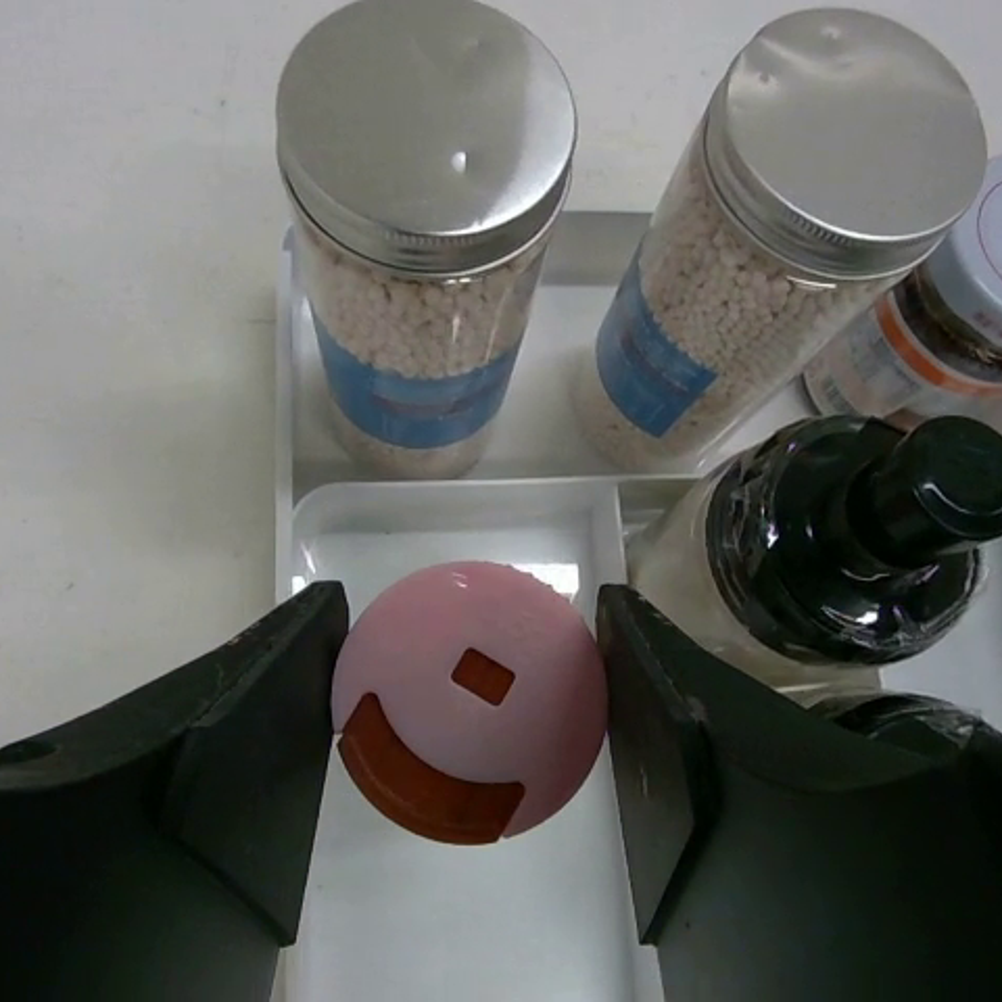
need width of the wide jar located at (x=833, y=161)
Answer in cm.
My estimate is 5.3 cm.
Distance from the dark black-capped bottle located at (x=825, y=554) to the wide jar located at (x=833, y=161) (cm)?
8.0 cm or so.
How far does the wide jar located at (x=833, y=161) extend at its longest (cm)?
I'd put the wide jar located at (x=833, y=161) at 14.9 cm.
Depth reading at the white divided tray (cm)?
It's roughly 25.1 cm from the lens.
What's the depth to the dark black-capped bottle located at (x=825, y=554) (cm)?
Maybe 17.3 cm.
